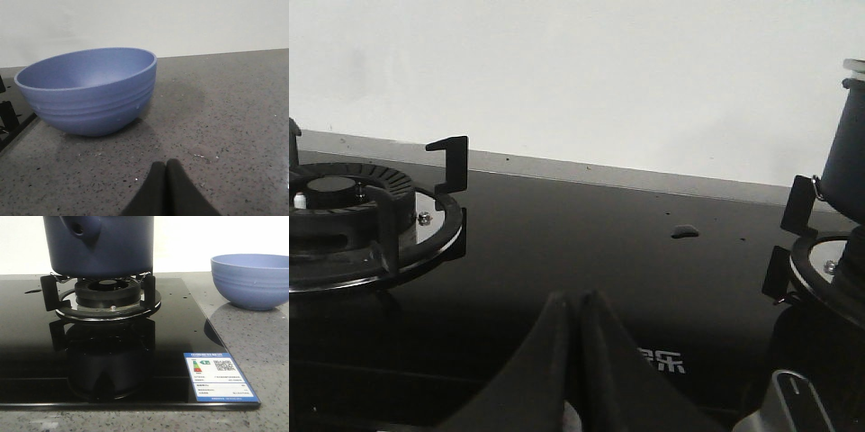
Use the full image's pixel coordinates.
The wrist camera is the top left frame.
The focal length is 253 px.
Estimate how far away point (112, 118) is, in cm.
24.5
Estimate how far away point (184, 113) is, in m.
0.319
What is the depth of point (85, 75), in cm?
34.7
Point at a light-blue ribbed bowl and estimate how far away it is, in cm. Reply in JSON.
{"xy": [90, 90], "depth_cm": 21.8}
